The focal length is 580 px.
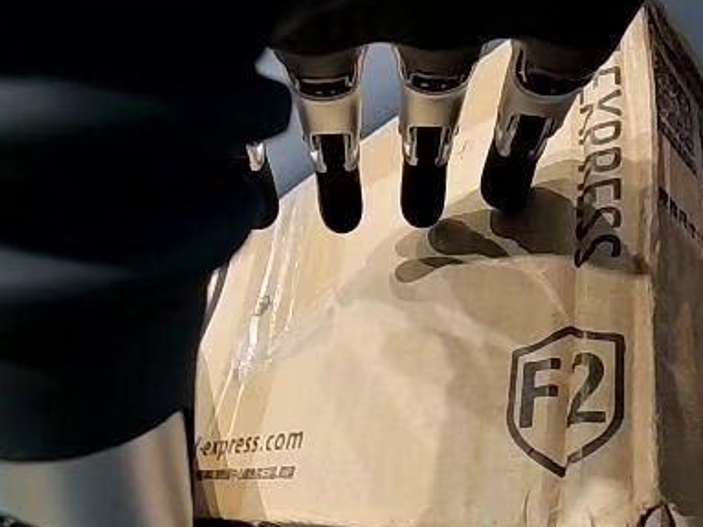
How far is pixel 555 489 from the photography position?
0.102 metres

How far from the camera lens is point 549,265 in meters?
0.120

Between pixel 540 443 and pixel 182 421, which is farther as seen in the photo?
pixel 540 443

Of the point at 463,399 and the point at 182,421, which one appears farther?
the point at 463,399

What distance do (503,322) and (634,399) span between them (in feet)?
0.103

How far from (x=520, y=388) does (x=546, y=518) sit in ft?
0.089

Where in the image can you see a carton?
(435, 393)

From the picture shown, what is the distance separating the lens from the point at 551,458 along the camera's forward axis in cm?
10.6

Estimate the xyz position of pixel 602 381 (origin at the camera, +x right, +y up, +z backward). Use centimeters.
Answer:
(4.9, -2.3, -10.7)

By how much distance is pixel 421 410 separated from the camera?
0.137 meters

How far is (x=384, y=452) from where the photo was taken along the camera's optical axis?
139 mm

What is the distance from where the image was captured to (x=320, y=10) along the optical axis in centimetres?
7.4

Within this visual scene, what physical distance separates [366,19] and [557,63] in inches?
1.53

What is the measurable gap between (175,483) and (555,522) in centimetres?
6.8

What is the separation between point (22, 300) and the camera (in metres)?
0.054

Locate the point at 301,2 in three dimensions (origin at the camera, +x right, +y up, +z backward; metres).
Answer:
(-0.005, 0.028, -0.067)

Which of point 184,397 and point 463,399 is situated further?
point 463,399

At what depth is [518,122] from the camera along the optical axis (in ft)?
0.413
